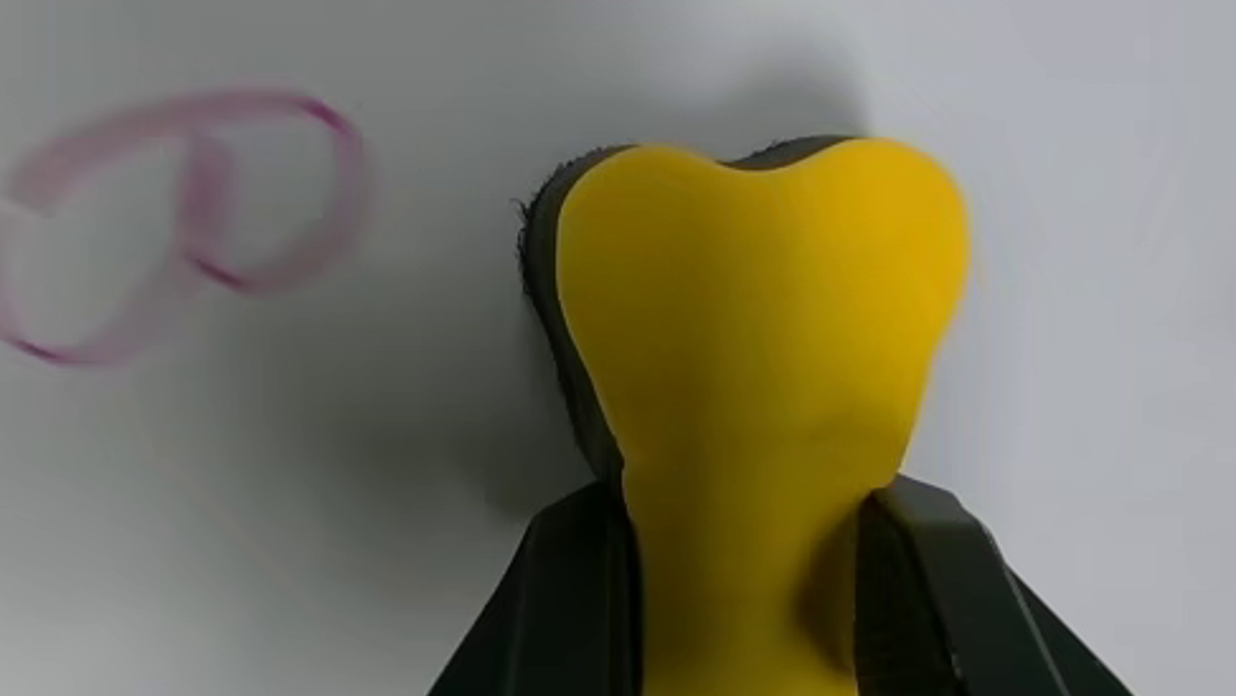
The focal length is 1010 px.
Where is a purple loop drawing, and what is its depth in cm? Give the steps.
Location: (52, 168)
Edges: (118, 111), (195, 291)
Size in the image = √((195 - 118)² + (291 - 111)²) = 196 px
Physical size ≈ 1.7 cm
Depth = focal length × physical size / size in the image = 1010 × 1.7 / 196 = 8.8 cm
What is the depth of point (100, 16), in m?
0.084
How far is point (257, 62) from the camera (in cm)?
8.8
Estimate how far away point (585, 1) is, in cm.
9.4
